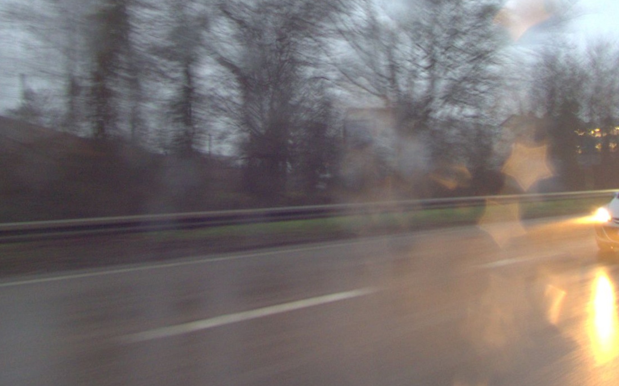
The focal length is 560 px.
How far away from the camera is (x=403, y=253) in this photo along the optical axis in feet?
34.0

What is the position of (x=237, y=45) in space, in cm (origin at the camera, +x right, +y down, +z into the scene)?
(-223, -439, 1704)

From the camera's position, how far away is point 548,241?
1225cm

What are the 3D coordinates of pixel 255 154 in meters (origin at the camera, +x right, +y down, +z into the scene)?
(-1.77, -1.19, 17.96)

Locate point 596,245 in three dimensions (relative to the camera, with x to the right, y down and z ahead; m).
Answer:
(5.43, 0.94, 11.11)

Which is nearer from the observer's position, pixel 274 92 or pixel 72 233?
pixel 72 233

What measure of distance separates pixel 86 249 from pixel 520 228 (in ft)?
34.9

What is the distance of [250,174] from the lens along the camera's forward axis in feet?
59.9

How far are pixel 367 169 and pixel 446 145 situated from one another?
651 centimetres

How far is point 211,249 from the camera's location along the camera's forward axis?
1059 centimetres

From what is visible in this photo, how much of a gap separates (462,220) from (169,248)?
31.1 ft

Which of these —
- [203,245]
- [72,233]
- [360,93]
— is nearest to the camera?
[72,233]

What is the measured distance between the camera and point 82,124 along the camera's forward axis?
39.5 feet

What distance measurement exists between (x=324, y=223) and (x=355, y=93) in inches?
403

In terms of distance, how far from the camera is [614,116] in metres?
36.8

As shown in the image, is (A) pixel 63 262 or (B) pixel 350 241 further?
(B) pixel 350 241

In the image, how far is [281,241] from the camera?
1168 cm

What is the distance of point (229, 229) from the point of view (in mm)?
13274

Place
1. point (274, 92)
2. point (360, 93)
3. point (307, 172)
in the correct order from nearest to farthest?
point (274, 92) < point (307, 172) < point (360, 93)

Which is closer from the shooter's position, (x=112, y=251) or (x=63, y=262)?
(x=63, y=262)

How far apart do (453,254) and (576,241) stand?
141 inches

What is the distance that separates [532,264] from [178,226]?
6.38m

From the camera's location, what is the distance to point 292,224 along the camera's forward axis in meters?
14.1
